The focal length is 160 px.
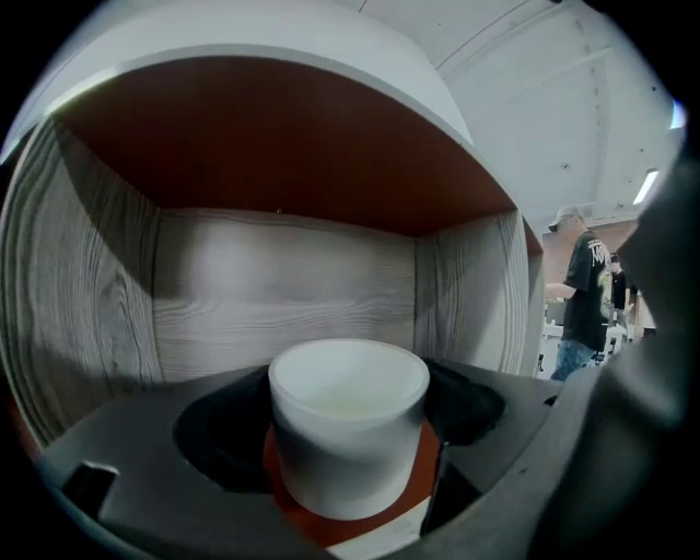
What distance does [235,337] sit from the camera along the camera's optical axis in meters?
0.144

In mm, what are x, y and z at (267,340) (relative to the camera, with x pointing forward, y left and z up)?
(157, 87, -64)

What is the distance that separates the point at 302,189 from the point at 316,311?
0.403 feet

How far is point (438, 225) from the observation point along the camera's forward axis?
17.3 cm

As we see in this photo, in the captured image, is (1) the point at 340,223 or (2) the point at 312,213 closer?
(2) the point at 312,213

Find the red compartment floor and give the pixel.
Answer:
(409,499)

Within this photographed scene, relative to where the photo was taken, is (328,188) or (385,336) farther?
(385,336)

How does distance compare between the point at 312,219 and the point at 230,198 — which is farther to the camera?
the point at 312,219

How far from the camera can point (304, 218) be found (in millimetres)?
170

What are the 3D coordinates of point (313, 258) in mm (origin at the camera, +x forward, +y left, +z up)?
(178, 41, 24)

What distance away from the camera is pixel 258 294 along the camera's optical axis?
0.509 ft

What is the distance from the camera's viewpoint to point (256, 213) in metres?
0.150

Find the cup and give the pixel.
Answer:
(347, 420)

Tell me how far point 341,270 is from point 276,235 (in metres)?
0.082

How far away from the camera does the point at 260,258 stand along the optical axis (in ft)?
0.509

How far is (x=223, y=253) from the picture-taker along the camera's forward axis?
0.139 metres

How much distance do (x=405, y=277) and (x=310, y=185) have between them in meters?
0.165

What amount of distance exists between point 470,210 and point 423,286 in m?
0.105

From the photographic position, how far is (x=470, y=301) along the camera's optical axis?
0.143 meters
